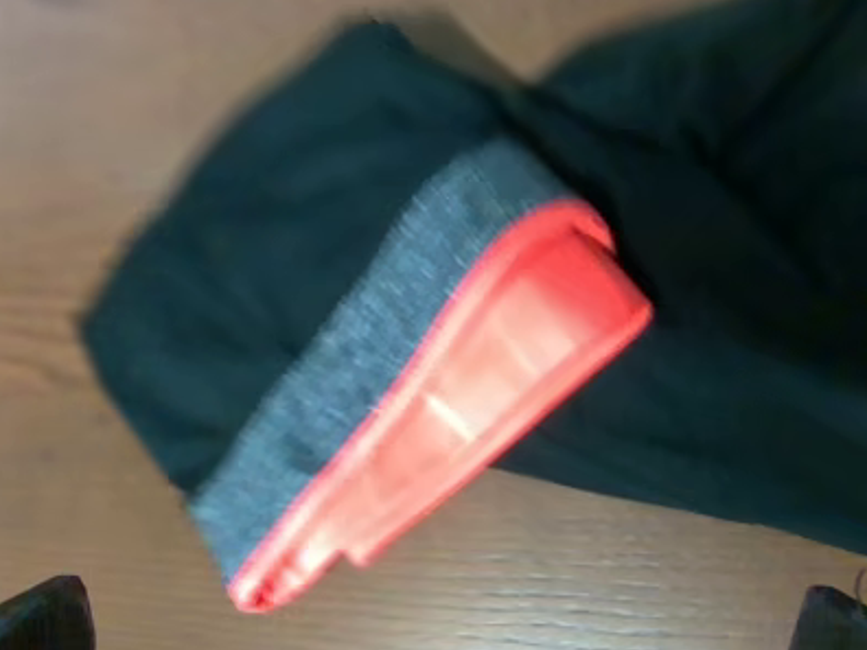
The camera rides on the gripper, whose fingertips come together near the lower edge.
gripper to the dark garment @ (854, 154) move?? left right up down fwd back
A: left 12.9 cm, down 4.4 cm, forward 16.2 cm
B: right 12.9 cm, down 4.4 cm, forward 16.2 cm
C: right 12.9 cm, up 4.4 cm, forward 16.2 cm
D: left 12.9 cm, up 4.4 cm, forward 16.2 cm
C
